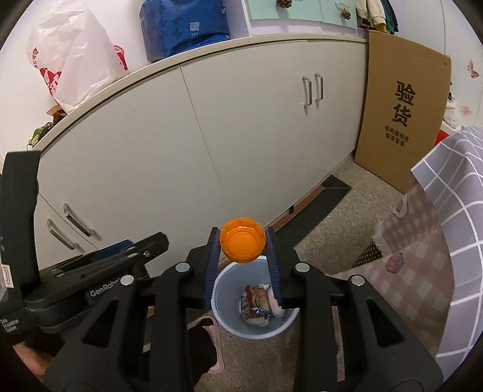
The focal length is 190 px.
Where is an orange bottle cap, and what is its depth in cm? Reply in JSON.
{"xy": [242, 243], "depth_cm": 10.9}
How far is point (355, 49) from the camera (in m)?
0.525
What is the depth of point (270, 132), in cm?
51.4
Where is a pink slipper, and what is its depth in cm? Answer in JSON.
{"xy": [216, 341], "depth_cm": 52.3}
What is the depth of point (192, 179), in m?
0.440
